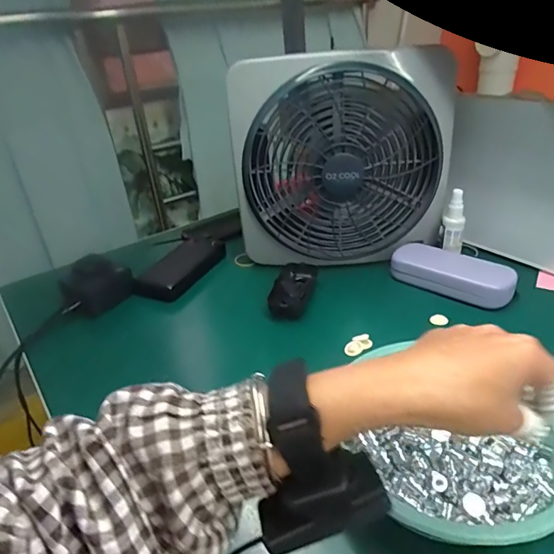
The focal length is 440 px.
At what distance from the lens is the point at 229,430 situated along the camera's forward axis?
22.2cm

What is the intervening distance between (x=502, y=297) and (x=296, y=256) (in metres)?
0.295

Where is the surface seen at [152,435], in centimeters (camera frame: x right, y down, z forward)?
(-6.2, 7.8, 21.9)

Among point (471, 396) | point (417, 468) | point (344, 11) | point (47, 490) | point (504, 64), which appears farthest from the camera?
point (504, 64)

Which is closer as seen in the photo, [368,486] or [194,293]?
[368,486]

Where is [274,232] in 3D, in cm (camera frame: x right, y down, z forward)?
(-0.4, -6.7, 66.2)

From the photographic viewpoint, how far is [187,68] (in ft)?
5.082

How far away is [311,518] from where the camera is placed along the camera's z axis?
23.1 cm

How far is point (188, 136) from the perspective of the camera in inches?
64.54

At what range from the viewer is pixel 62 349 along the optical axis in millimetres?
609

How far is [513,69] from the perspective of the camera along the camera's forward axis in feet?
7.210

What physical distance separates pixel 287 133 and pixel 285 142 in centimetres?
1.3

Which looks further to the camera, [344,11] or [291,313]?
[344,11]

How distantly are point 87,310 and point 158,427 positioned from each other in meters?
0.449

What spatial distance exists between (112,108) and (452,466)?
1.554 metres

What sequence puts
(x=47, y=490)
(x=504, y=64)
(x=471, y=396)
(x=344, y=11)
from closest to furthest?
(x=47, y=490), (x=471, y=396), (x=344, y=11), (x=504, y=64)

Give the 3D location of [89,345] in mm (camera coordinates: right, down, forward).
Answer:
(-265, 97, 627)

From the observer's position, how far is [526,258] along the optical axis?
25.14 inches

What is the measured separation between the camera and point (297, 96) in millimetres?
584

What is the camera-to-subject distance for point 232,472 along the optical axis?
0.221 m

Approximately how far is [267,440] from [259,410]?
0.015 meters

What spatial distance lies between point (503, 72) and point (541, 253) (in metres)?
2.022
